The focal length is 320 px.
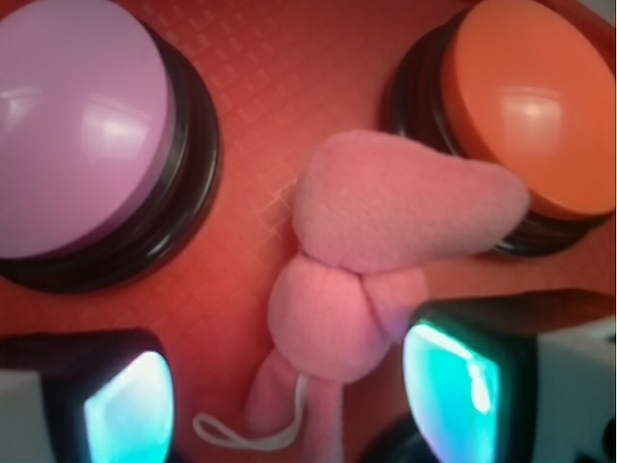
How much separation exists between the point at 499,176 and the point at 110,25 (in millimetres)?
98

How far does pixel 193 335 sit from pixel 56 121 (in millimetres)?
67

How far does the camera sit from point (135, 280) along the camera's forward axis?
3.77 inches

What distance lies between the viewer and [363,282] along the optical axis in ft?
0.224

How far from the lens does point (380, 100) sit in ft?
0.362

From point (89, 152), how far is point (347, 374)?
78mm

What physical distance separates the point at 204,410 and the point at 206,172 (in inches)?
2.76

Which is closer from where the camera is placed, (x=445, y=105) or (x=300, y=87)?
(x=445, y=105)

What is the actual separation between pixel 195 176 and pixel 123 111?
24 millimetres

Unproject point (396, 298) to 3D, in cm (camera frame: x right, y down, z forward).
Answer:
(2.1, 1.3, 6.4)

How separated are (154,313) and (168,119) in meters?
0.056

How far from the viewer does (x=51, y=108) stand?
0.072m

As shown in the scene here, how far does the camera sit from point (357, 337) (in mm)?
67

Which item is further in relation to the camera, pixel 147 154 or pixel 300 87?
pixel 300 87

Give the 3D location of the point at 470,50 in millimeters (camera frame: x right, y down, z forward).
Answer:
(47, -49, 80)

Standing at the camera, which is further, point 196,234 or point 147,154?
point 196,234

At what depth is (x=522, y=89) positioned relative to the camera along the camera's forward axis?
0.078 m

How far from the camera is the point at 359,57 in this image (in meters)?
0.113

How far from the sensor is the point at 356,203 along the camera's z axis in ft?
0.202

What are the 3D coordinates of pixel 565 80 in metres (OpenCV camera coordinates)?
(0.077, -0.044, 0.080)

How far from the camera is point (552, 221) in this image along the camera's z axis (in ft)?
0.270
